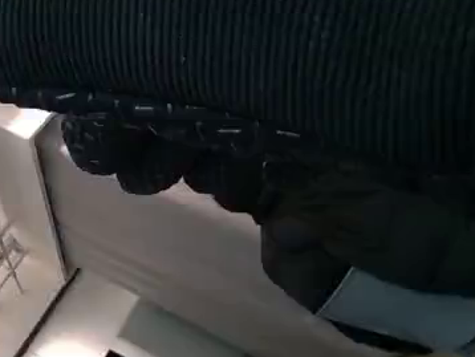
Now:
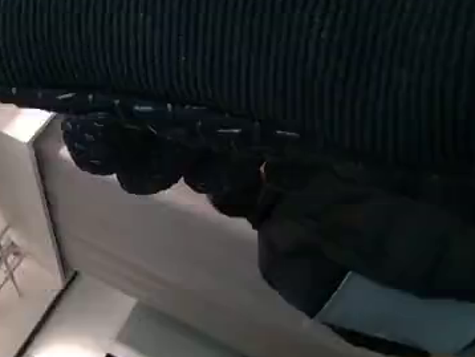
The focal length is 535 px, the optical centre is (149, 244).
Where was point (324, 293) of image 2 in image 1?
[326, 290]
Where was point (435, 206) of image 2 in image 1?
[438, 202]
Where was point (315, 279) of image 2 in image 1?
[317, 275]
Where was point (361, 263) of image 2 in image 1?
[363, 259]
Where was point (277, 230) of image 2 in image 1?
[280, 226]
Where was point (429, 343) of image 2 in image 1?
[431, 338]
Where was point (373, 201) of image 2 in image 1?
[375, 196]
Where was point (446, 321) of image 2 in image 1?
[448, 318]
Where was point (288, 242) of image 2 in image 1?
[290, 238]
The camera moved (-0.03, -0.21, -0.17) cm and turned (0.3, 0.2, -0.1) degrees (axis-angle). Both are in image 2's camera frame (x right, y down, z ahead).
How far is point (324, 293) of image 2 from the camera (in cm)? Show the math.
Match in image 1: (326, 290)
Lens distortion: small
Without the rotation = (326, 290) rotated by (-0.3, -0.2, 0.1) degrees = (324, 293)
Shift in x = 324 - 324 = 0 px, too small to triangulate
Depth by eye ≈ 139.9 cm
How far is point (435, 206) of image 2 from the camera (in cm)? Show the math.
Match in image 1: (438, 202)
Lens distortion: small
Without the rotation = (438, 202) rotated by (-0.3, -0.2, 0.1) degrees = (436, 205)
Shift in x = 436 - 435 = 1 px, too small to triangulate
Depth by eye ≈ 117.4 cm
